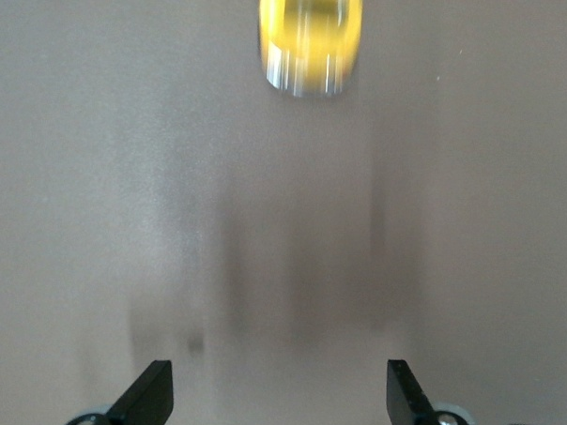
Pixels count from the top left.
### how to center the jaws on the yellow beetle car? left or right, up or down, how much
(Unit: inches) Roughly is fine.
Right: 1 inch, up: 6 inches.

